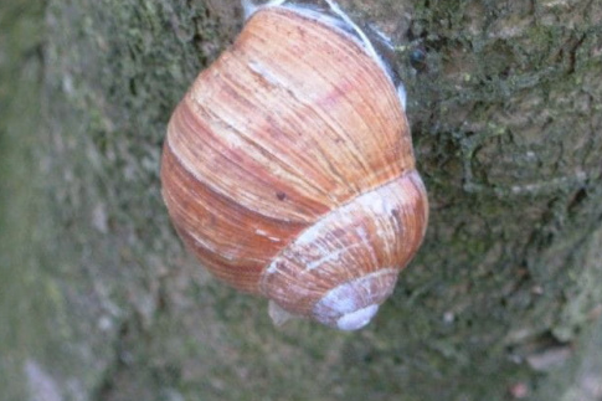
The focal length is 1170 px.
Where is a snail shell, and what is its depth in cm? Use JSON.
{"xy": [298, 166], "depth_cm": 14.0}
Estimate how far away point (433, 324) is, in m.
0.187
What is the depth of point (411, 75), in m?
0.150
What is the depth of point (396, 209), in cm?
14.7
